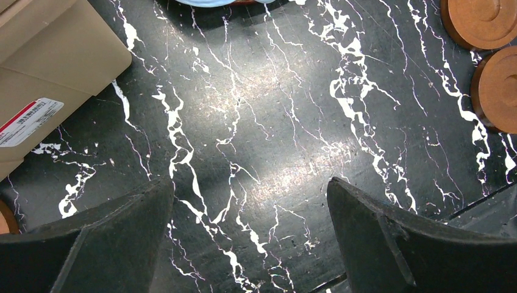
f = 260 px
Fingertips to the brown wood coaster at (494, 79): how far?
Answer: 36.3 centimeters
